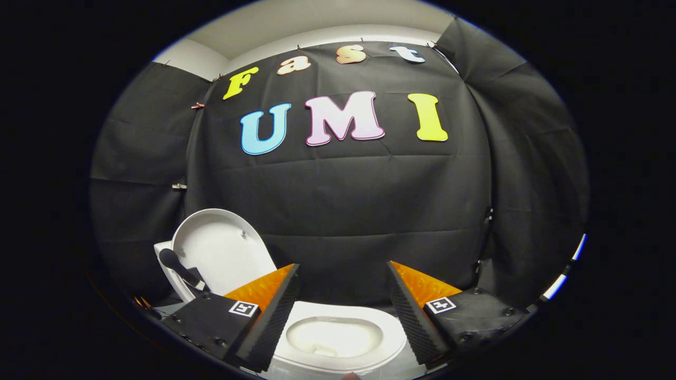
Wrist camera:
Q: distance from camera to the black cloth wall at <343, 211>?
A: Roughly 28.4in.
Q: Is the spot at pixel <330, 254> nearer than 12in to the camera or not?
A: No.
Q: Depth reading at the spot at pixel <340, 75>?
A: Roughly 28.1in.
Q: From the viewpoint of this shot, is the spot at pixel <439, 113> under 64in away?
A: Yes.
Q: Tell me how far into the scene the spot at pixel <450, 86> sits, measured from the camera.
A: Roughly 24.9in.
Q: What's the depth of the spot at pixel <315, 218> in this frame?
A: Roughly 29.1in.
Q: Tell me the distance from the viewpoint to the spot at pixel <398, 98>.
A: Roughly 26.7in.
